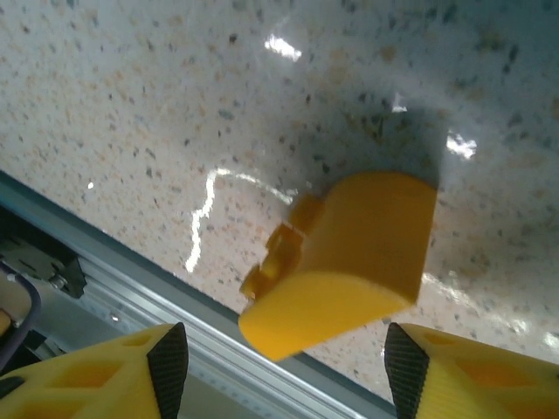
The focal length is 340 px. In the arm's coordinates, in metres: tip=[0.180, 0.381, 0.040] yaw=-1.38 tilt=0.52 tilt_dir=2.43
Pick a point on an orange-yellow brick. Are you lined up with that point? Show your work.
Orange-yellow brick: pixel (358, 243)
Where the gripper would land: (285, 339)
Error right in the picture ≈ 0.013 m
Error up in the picture ≈ 0.039 m
Picture right, in the arm's axes = (cos(yaw), sin(yaw)) = (cos(-1.38), sin(-1.38)) = (0.190, -0.982)
Picture up, in the arm's axes = (-sin(yaw), cos(yaw)) = (0.982, 0.190)
Move = error right × picture right + error up × picture up = 0.013 × (0.190, -0.982) + 0.039 × (0.982, 0.190) = (0.041, -0.005) m
Target = tip + move = (0.180, 0.381) + (0.041, -0.005) = (0.221, 0.376) m
Distance to move = √(0.041² + (-0.005)²) = 0.041 m
Lined up (within 0.02 m)? 0.041 ≥ 0.02, so no
